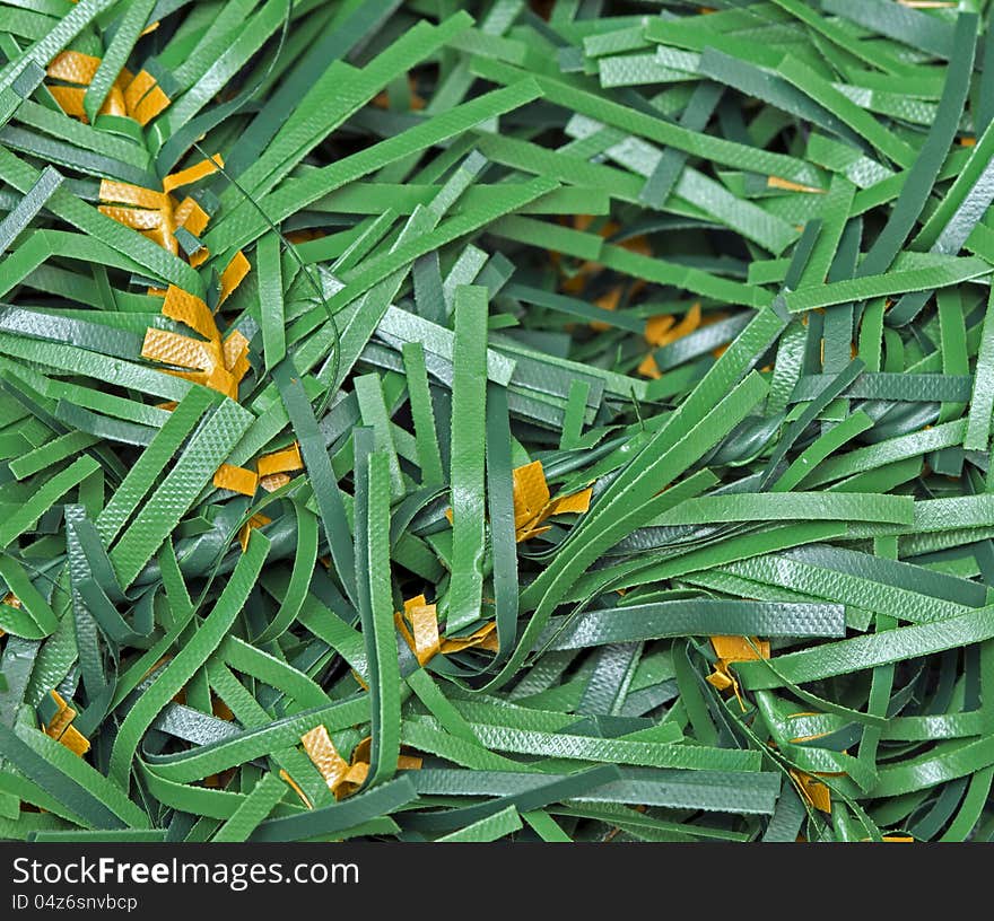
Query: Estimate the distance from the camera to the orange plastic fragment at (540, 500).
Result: approx. 30.3 centimeters
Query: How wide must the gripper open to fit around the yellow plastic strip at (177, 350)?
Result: approx. 0.5 centimeters
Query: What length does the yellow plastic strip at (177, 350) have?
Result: approx. 1.3 centimeters
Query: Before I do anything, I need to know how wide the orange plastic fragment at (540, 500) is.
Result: approx. 1.2 centimeters
